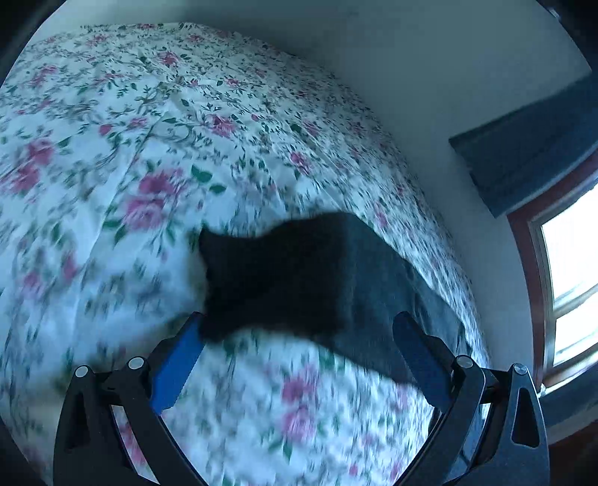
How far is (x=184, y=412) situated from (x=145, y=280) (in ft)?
0.215

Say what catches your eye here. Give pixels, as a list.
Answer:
- dark blue curtain [531,150]

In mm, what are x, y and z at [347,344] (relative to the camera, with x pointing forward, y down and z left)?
(154, 67, -35)

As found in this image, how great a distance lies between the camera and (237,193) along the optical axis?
15.2 centimetres

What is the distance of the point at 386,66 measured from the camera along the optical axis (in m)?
0.495

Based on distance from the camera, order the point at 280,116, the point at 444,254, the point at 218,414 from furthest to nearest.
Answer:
1. the point at 444,254
2. the point at 280,116
3. the point at 218,414

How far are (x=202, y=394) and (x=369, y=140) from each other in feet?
1.492

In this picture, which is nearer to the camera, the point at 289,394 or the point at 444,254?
the point at 289,394

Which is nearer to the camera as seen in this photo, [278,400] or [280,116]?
[278,400]

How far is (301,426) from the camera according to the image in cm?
10.8

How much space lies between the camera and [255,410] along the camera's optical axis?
0.322 ft

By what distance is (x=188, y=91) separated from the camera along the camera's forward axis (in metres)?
0.160

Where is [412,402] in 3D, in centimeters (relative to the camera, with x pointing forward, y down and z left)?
(18.5, 16.2, -12.1)

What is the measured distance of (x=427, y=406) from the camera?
0.679 feet

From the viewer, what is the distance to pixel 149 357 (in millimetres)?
66

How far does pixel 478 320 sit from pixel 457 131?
2.023ft

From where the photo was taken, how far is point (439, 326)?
28.9 centimetres

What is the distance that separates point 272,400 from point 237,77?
13.15 inches
